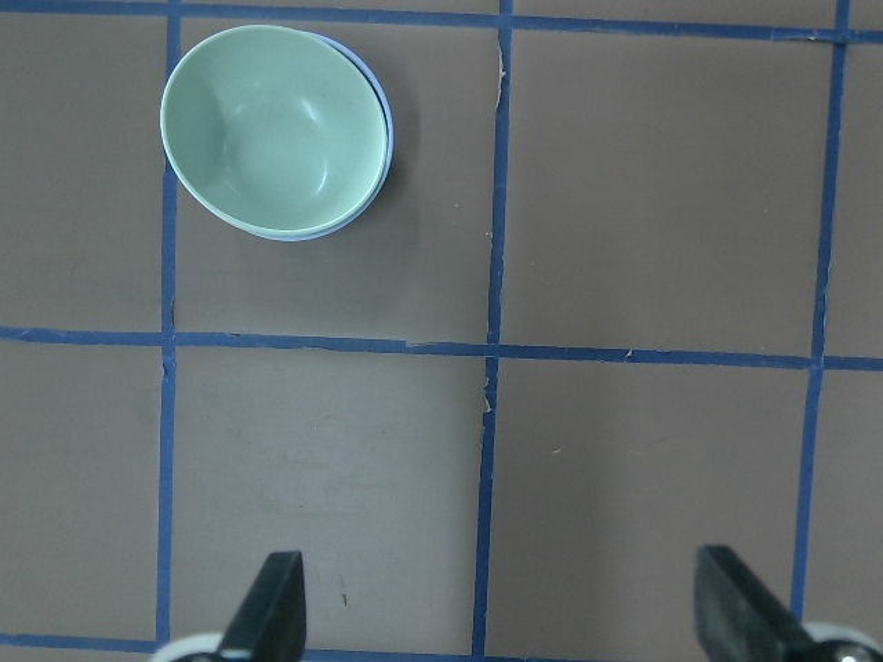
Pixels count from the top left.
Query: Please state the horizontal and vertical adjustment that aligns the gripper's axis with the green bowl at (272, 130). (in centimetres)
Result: Shift 13.9 centimetres left and 16.8 centimetres up.
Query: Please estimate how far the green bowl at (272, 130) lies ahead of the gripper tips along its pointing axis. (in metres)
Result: Around 0.318 metres to go.
